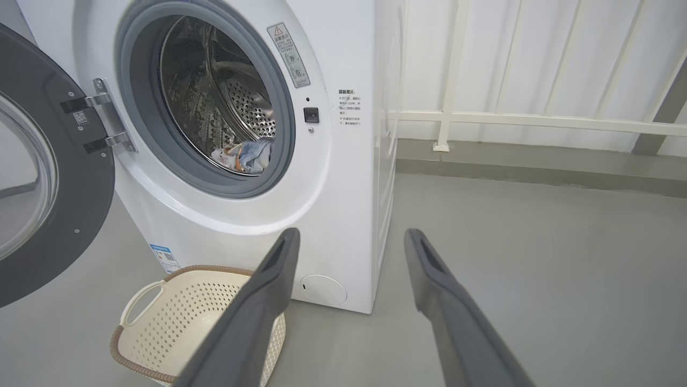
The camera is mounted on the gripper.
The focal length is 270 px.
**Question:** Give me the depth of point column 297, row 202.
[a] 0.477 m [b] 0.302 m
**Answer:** a

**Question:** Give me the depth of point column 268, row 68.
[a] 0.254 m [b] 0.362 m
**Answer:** b

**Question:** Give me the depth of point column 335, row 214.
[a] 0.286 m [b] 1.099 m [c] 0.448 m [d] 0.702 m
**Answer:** c

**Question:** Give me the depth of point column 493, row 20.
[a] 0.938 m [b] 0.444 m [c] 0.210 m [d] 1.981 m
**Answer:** a

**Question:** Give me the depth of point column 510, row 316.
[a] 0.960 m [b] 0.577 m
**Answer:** b

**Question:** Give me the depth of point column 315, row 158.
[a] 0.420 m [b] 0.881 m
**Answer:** a

